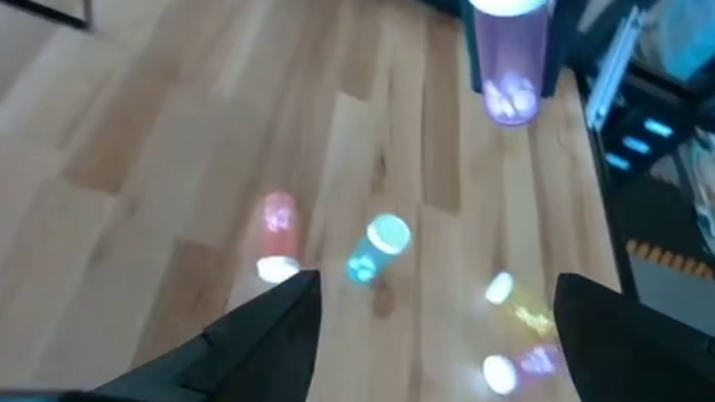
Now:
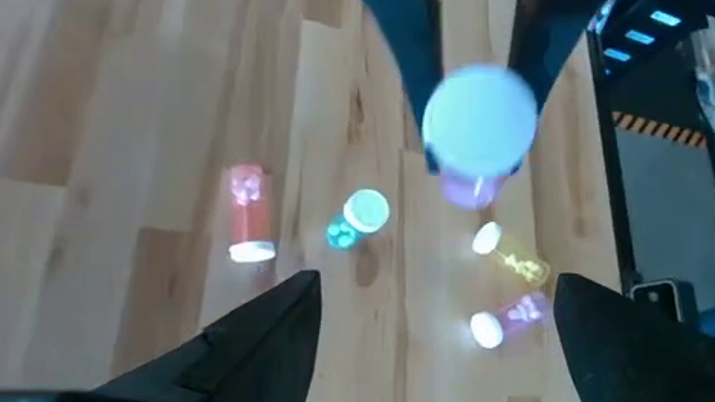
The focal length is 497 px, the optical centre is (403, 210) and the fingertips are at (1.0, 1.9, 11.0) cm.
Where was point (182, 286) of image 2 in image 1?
[207, 298]
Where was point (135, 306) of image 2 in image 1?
[161, 309]
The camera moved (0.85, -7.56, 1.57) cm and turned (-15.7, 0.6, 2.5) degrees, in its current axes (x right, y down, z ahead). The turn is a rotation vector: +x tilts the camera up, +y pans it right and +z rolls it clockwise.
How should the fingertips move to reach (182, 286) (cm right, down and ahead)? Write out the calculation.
Same point in image 1: (207, 298)
Lens distortion: small
Without the rotation = (207, 298) rotated by (15.7, -0.6, -2.5) degrees = (205, 169)
Shift in y = 169 - 286 = -117 px
Pixels from centre = 169 - 210 = -41 px
Depth = (focal length · move down - pixels from centre · move ahead) / shift = (497 · (-7.56) - (-41) · 1.57) / (-117) = (-3757.32 - (-64.37)) / (-117) = -3692.95 / (-117) = 31.6 cm
Right of the camera ≈ -14.2 cm
Down from the camera ≈ 4.9 cm
From the fingertips = (right, down, depth) - fingertips = (-14.2, 4.9, 31.6) - (1.0, 1.9, 11.0) = (-15.2, 3.0, 20.6) cm
Between the fingers? no
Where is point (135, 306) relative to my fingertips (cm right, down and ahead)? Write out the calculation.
Same point in image 1: (161, 309)
Lens distortion: small
Without the rotation = (161, 309) rotated by (15.7, -0.6, -2.5) degrees = (161, 182)
Shift in y = 182 - 306 = -124 px
Pixels from centre = 182 - 210 = -28 px
Depth = (focal length · move down - pixels from centre · move ahead) / shift = (497 · (-7.56) - (-28) · 1.57) / (-124) = (-3757.32 - (-43.96)) / (-124) = -3713.36 / (-124) = 29.9 cm
Right of the camera ≈ -16.3 cm
Down from the camera ≈ 5.9 cm
From the fingertips = (right, down, depth) - fingertips = (-16.3, 5.9, 29.9) - (1.0, 1.9, 11.0) = (-17.3, 4.0, 18.9) cm
Between the fingers? no
